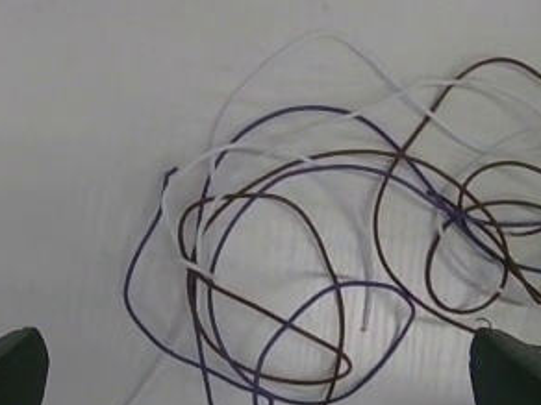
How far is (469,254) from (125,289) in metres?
0.15

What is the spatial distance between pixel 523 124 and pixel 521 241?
0.165ft

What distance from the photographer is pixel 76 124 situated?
0.29m

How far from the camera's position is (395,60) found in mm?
312

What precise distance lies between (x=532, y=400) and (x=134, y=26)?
234mm

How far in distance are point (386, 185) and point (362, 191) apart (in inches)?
0.42

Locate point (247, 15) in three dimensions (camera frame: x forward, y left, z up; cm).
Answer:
(30.6, 1.2, 7.7)

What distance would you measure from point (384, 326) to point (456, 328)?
32 millimetres

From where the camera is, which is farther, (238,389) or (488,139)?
(488,139)

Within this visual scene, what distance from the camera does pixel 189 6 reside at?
0.997 feet

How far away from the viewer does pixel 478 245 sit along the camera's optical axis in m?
0.31

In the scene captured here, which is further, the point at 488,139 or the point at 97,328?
the point at 488,139

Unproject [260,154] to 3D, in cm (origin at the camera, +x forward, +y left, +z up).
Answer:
(30.1, 0.6, 1.9)

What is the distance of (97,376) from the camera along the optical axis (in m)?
0.28

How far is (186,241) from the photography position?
0.29m

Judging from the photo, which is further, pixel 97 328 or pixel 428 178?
pixel 428 178

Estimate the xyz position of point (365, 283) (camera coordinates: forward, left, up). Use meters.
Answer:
(0.279, -0.035, -0.032)

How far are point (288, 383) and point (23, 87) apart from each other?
0.16 metres

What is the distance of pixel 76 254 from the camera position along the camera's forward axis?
0.946 ft

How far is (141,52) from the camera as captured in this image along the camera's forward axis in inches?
11.80

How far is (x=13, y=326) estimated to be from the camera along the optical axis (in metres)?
0.28
